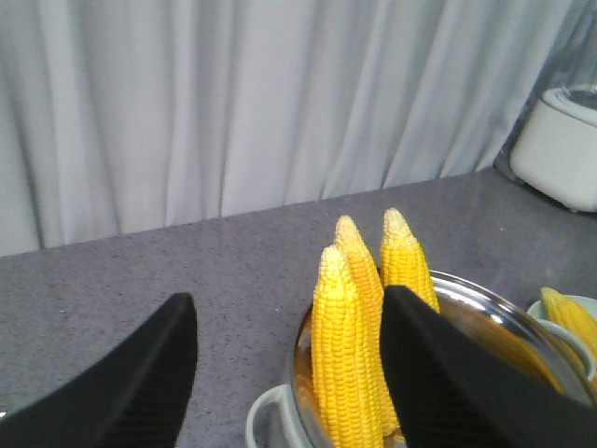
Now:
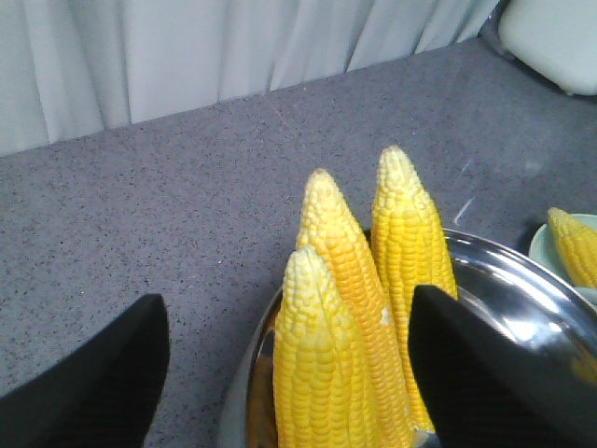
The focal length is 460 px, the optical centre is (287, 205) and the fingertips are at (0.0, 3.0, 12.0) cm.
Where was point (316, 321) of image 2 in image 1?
[337, 284]
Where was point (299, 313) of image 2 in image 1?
[327, 279]
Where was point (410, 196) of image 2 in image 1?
[403, 237]
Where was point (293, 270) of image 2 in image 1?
[325, 256]
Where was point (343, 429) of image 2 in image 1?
[351, 355]
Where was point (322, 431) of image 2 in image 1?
[338, 354]
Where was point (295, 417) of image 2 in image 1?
[322, 346]
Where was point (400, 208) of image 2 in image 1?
[396, 244]
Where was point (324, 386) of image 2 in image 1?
[339, 323]
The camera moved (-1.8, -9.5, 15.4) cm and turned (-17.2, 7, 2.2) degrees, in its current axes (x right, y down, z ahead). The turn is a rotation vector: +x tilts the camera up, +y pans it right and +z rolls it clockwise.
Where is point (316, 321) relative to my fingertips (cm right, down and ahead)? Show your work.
Match in image 1: (337, 284)
Lens distortion: small
With the camera's turn undone = (337, 284) rotated by (17.2, -7, -2.2) degrees = (280, 144)
Shift in y = 144 - 321 = -177 px
Pixels from centre = 144 - 205 = -61 px
Depth = (focal length * move down - pixels from centre * move ahead) / shift = (460 * (-9.5) - (-61) * 15.4) / (-177) = (-4370 - (-939.4)) / (-177) = -3430.6 / (-177) = 19.4 cm
Right of the camera = (x - centre x) * depth / focal length = (316 - 287) * 19.4 / 460 = 1.2 cm
Down from the camera = (y - centre y) * depth / focal length = (321 - 205) * 19.4 / 460 = 4.9 cm
Offset = (right, down, depth) - fingertips = (1.2, 4.9, 19.4) - (0.0, 3.0, 12.0) = (1.2, 1.9, 7.4) cm
Between the fingers? no
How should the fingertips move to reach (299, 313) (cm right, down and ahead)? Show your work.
Match in image 1: (327, 279)
Lens distortion: small
With the camera's turn undone = (327, 279) rotated by (17.2, -7, -2.2) degrees = (270, 139)
Shift in y = 139 - 313 = -174 px
Pixels from centre = 139 - 205 = -66 px
Depth = (focal length * move down - pixels from centre * move ahead) / shift = (460 * (-9.5) - (-66) * 15.4) / (-174) = (-4370 - (-1016.4)) / (-174) = -3353.6 / (-174) = 19.3 cm
Right of the camera = (x - centre x) * depth / focal length = (299 - 287) * 19.3 / 460 = 0.5 cm
Down from the camera = (y - centre y) * depth / focal length = (313 - 205) * 19.3 / 460 = 4.5 cm
Offset = (right, down, depth) - fingertips = (0.5, 4.5, 19.3) - (0.0, 3.0, 12.0) = (0.5, 1.5, 7.3) cm
Between the fingers? no
